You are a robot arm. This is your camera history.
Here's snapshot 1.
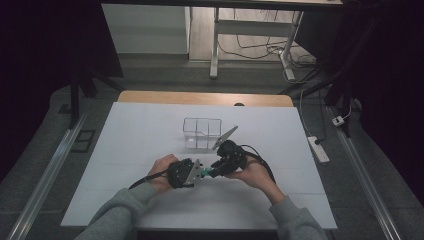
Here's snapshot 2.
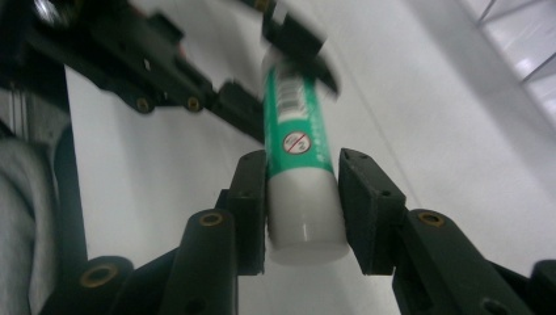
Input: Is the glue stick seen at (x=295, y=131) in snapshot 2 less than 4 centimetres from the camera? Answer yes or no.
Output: No.
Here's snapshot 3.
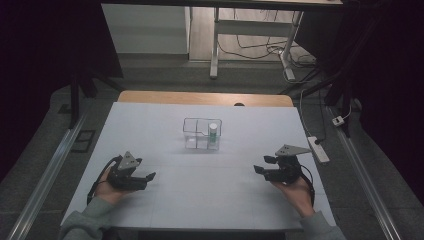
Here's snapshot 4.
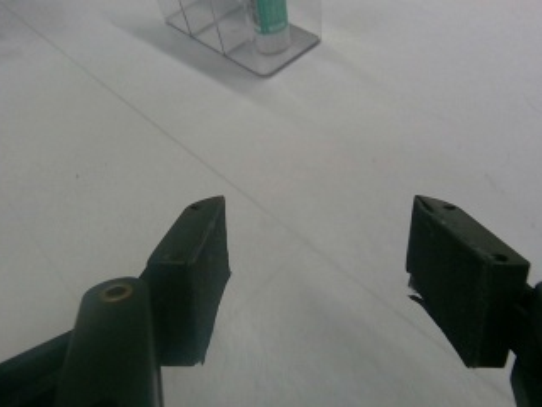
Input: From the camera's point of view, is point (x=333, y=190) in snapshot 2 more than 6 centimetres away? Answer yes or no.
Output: Yes.
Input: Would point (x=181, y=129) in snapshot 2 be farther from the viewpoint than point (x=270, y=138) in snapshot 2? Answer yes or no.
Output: Yes.
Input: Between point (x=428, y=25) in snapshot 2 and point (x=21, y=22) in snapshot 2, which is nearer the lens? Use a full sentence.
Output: Comparing how far point (x=21, y=22) in snapshot 2 and point (x=428, y=25) in snapshot 2 are from the camera, the nearer is point (x=21, y=22) in snapshot 2.
